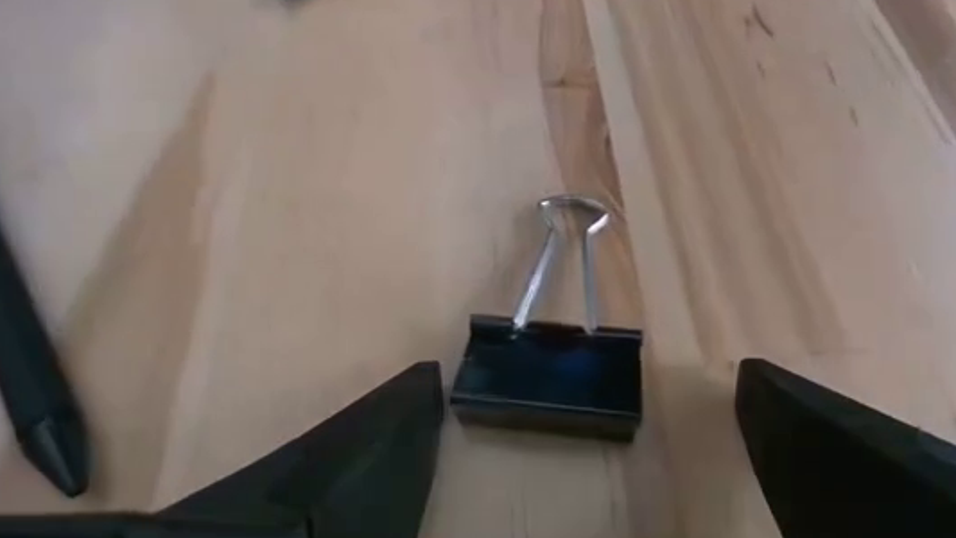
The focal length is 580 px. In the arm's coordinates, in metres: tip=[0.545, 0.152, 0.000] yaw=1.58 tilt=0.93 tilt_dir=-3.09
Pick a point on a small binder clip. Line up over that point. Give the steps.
Small binder clip: pixel (549, 372)
Going straight down, the gripper lands at: (600, 380)
Error right in the picture ≈ -0.009 m
Error up in the picture ≈ -0.003 m
Picture right, in the arm's axes = (cos(yaw), sin(yaw)) = (cos(1.58), sin(1.58)) = (-0.009, 1.000)
Picture up, in the arm's axes = (-sin(yaw), cos(yaw)) = (-1.000, -0.009)
Move = error right × picture right + error up × picture up = -0.009 × (-0.009, 1.000) + (-0.003) × (-1.000, -0.009) = (0.003, -0.009) m
New position = tip + move = (0.545, 0.152) + (0.003, -0.009) = (0.548, 0.143) m
Distance to move = √(0.003² + (-0.009)²) = 0.009 m
Lined up already (within 0.02 m)? 0.009 < 0.02, so yes
